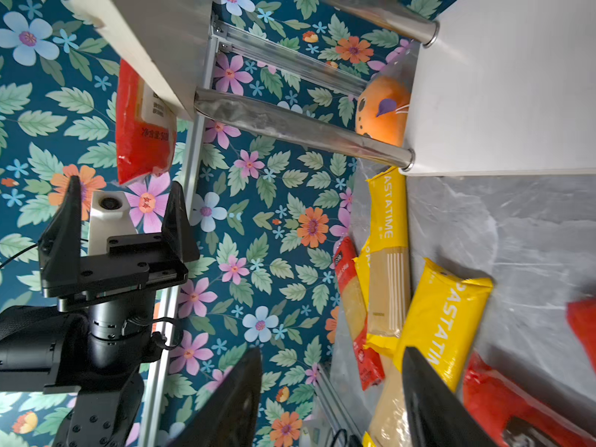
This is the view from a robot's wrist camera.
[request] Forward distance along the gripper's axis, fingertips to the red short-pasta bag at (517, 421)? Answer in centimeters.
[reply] approx. 5.2 centimeters
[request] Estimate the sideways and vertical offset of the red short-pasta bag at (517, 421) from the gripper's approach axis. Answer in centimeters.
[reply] right by 16.1 centimeters; down by 15.4 centimeters
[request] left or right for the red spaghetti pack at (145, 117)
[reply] left
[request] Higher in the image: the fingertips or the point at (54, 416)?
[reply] the fingertips
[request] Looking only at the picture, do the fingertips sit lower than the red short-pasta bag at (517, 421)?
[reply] no
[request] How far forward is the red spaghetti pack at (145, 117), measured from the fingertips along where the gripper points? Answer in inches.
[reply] approx. 5.4 inches
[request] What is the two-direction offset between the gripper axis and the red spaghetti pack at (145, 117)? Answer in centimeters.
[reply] left by 13.5 centimeters; up by 6.6 centimeters
